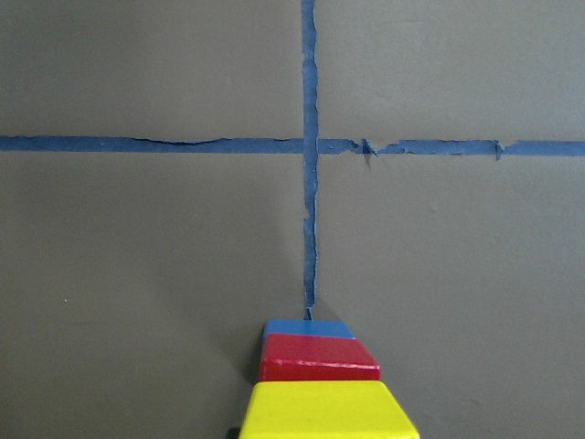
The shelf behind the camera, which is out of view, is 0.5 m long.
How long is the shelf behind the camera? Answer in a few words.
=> 0.5 m
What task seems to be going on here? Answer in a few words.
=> Stacking or unstacking coloured blocks
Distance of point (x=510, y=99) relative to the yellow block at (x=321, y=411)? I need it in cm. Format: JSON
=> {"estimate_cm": 24.9}
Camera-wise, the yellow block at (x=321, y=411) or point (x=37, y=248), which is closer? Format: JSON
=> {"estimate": "yellow block at (x=321, y=411)"}
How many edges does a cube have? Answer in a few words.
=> 12 edges
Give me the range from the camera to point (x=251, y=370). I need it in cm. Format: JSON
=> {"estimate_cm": 27.4}
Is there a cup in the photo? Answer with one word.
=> No
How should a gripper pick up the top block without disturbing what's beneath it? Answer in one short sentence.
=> Grip it gently by opposite sides and lift it straight up.
